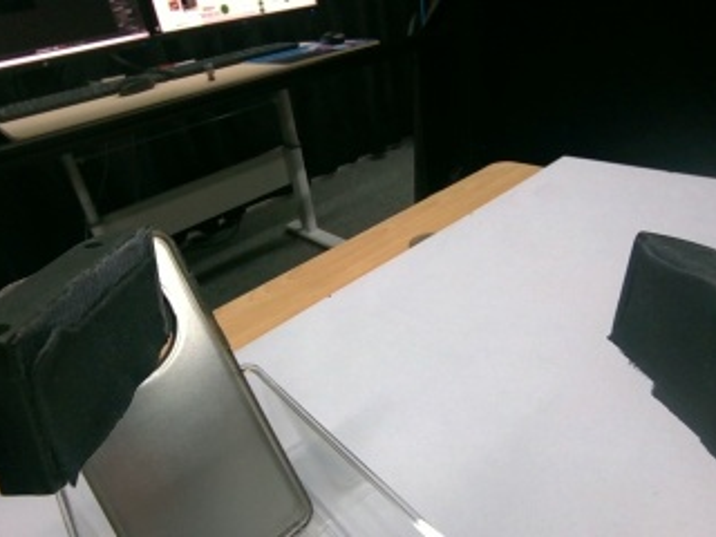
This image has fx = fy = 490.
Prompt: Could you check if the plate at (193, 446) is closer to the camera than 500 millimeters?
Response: Yep.

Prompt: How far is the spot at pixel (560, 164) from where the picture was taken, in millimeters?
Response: The spot at pixel (560, 164) sits about 617 millimeters away.

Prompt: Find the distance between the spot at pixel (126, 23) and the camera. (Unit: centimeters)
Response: I'd say 137.8 centimeters.

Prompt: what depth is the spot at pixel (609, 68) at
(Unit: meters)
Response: About 1.146 meters.

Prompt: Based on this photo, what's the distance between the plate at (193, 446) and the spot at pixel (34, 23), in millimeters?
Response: Roughly 1458 millimeters in a straight line.

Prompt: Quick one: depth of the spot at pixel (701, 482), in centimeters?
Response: Close to 24.0 centimeters.

